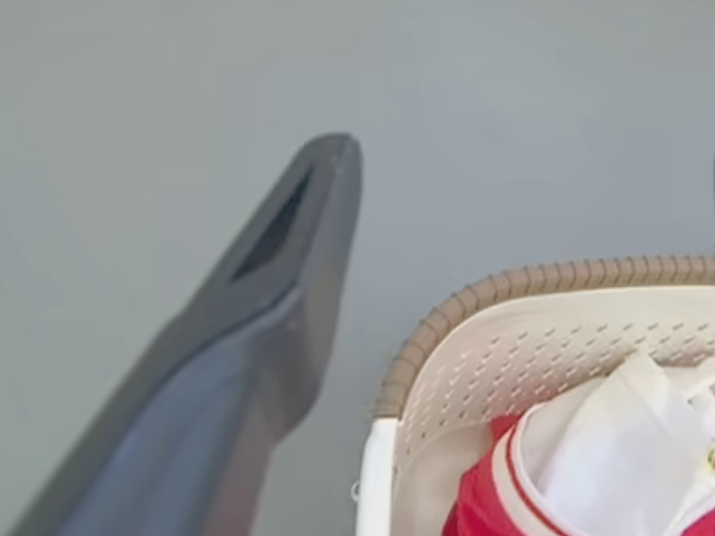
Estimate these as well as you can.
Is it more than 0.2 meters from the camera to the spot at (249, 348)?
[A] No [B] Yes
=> A
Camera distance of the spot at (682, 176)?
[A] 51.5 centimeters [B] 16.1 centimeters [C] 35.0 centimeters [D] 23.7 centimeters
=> A
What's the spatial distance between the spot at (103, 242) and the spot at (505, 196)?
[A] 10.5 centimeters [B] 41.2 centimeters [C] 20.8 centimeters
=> C
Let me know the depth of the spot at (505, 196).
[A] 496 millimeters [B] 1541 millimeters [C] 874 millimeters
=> A
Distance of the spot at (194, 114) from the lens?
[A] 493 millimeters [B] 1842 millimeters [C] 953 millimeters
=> A
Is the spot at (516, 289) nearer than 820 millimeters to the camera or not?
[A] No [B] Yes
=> B
